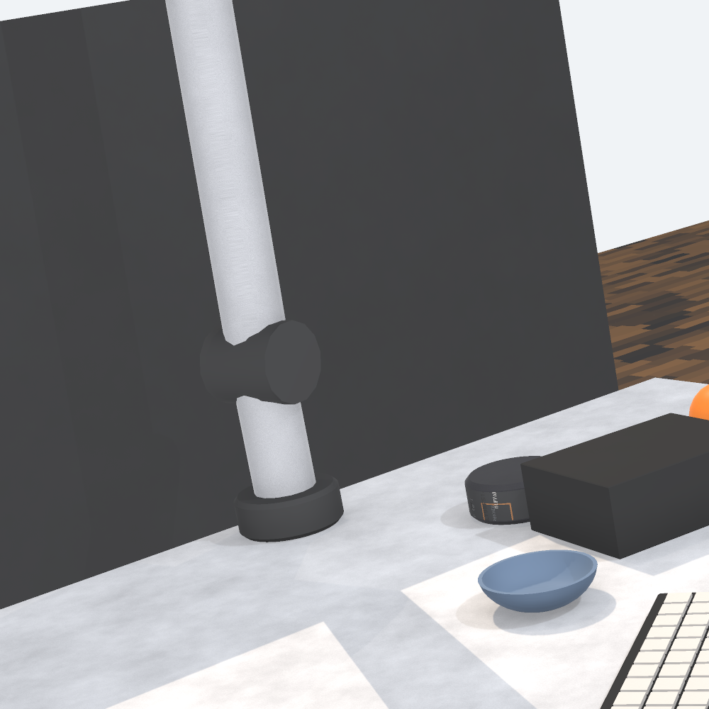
estimated 3D distance, the bowl near [539, 579] to the box near [624, 487]: 0.10 metres
depth reading for the bowl near [539, 579]: 1.18 metres
the box near [624, 487] camera distance: 1.21 metres
the spot at pixel [625, 275] depth (from camera): 6.31 metres
est. distance the spot at pixel [252, 467] to the spot at pixel [403, 432]: 0.28 metres
the spot at pixel [213, 169] camera depth: 1.36 metres
the spot at pixel [671, 414] to the spot at pixel [408, 296] straight line: 0.38 metres
